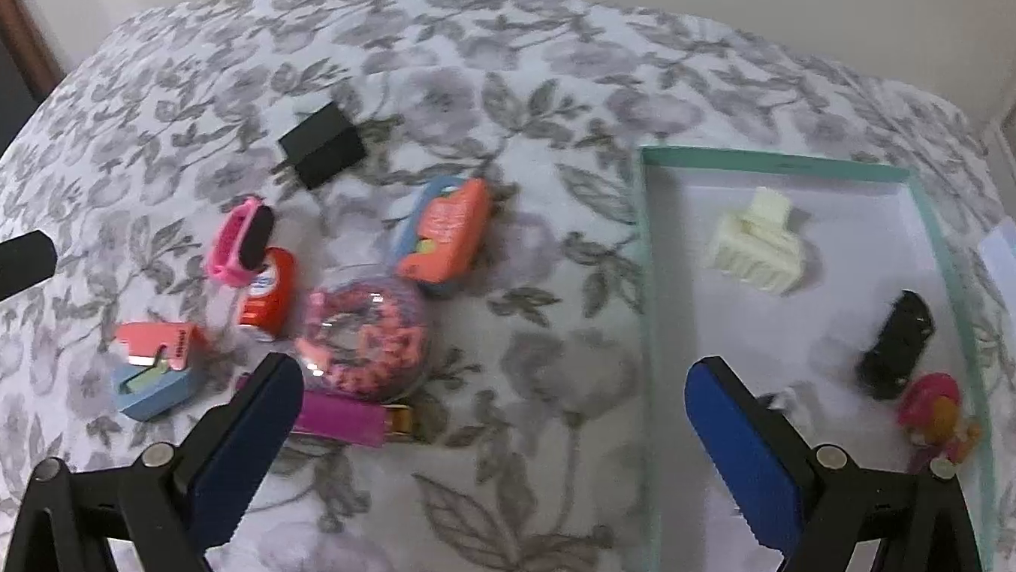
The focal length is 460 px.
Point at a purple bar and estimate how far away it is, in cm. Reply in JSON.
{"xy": [340, 419], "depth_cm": 18.9}
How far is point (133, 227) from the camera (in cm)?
30.0
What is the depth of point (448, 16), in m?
0.421
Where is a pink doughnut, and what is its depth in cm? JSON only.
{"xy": [366, 339], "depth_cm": 21.6}
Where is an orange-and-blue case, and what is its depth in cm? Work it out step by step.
Location: (447, 246)
Endpoints: (408, 215), (481, 244)
Size in the image = sqrt((481 - 408)**2 + (244 - 215)**2) = 79 px
Physical size ~ 4.6 cm
Depth = focal length * physical size / size in the image = 460 * 4.6 / 79 = 26.8 cm
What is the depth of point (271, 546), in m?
0.175
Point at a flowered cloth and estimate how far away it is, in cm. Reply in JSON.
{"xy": [528, 452], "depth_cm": 20.3}
